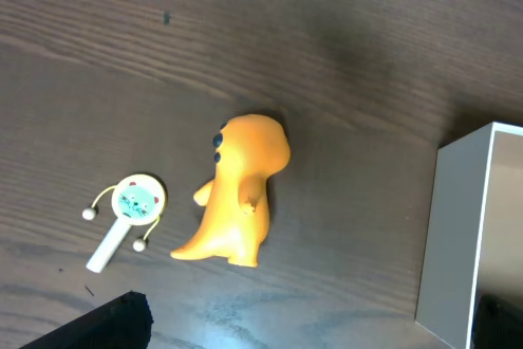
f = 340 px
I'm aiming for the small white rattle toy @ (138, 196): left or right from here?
left
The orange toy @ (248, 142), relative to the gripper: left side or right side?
left
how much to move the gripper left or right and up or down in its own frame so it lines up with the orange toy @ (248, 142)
left: 5.1 centimetres; down: 2.2 centimetres
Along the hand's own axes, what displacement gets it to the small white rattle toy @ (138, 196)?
left: 16.6 centimetres; down: 8.1 centimetres; forward: 22.9 centimetres
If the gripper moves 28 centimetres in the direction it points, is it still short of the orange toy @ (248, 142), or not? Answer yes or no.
no
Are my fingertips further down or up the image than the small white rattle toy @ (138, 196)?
down
